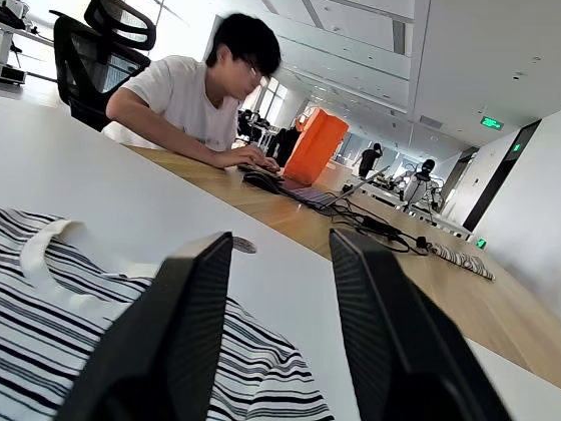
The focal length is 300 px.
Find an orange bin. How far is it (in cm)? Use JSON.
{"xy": [323, 132], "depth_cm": 102.1}
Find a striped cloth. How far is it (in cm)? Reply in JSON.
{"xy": [38, 328], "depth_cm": 17.2}
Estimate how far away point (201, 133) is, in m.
0.916
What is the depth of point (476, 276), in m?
0.848
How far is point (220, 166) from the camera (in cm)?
83.0
